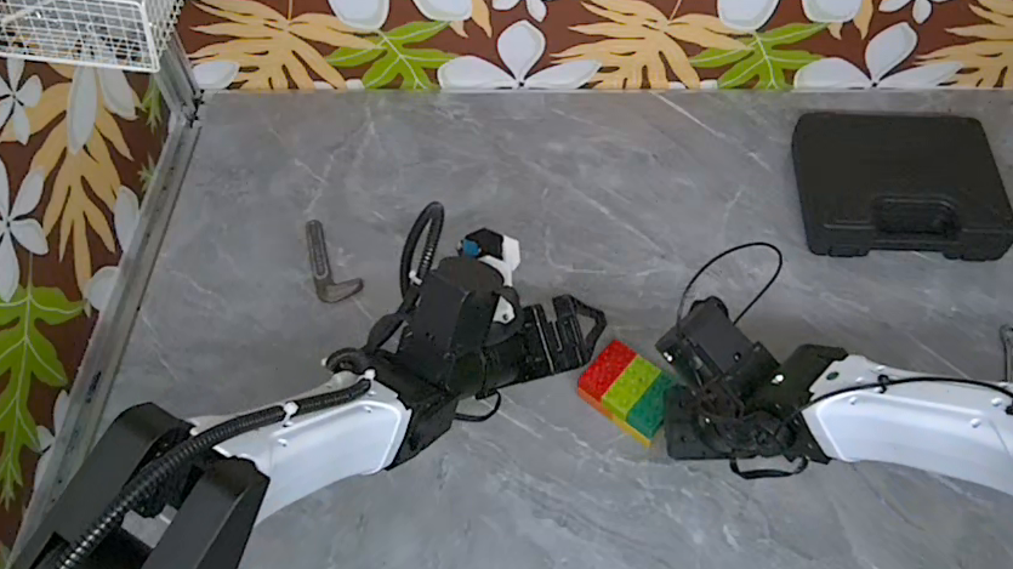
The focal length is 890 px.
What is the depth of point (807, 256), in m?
1.072
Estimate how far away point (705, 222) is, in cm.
110.2
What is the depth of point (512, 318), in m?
0.756
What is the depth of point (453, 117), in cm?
121.2
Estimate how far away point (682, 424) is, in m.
0.823
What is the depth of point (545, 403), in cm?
95.2
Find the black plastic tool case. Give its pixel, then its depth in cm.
(946, 192), 104.8 cm
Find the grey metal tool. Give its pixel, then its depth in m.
(329, 290), 1.026 m
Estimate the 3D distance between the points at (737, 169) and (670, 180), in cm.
8.9
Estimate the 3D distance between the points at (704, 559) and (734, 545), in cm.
3.3
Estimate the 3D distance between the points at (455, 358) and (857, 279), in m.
0.556
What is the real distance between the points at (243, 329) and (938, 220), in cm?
81.3
